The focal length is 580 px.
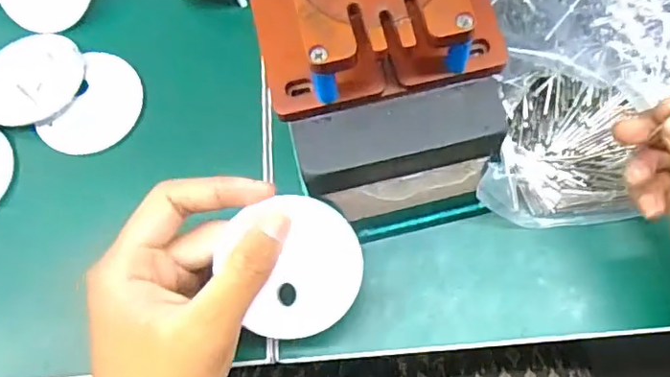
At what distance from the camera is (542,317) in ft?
0.95

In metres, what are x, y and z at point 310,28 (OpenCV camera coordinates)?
(-0.009, -0.064, 0.235)

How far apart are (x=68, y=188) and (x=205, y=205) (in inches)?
4.96

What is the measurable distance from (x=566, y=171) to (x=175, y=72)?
0.771 ft

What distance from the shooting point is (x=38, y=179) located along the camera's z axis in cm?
34.0

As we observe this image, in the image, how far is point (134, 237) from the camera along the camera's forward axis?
9.55 inches

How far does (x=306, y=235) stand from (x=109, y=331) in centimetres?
8.8

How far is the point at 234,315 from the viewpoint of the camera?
23.9cm

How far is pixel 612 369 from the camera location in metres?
0.57

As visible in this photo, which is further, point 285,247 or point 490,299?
point 490,299

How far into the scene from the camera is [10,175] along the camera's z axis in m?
0.34

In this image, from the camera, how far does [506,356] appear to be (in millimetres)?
443

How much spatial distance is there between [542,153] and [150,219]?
0.20 metres

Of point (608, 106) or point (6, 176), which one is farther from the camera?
point (6, 176)

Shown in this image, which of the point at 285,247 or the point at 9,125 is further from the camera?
the point at 9,125

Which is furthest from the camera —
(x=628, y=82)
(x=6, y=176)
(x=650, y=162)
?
(x=6, y=176)

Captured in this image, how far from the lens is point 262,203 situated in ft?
0.85

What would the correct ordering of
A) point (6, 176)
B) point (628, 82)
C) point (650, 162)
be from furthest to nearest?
1. point (6, 176)
2. point (628, 82)
3. point (650, 162)

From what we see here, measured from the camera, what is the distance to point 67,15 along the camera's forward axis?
364 millimetres

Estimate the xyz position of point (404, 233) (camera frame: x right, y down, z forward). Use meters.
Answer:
(0.038, 0.025, 0.306)

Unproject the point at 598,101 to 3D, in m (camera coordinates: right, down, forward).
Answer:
(0.147, -0.048, 0.309)

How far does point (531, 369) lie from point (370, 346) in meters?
0.21

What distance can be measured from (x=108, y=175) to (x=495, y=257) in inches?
8.82
